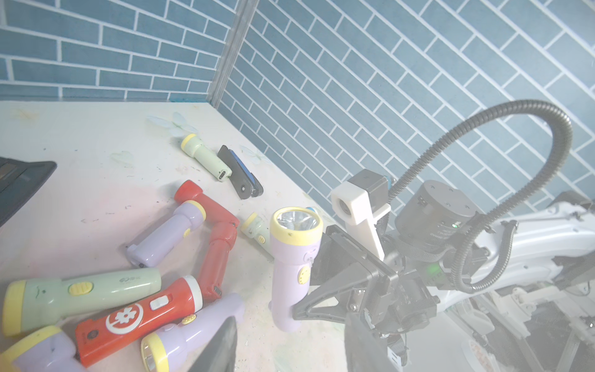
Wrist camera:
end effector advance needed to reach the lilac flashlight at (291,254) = 7.7 cm
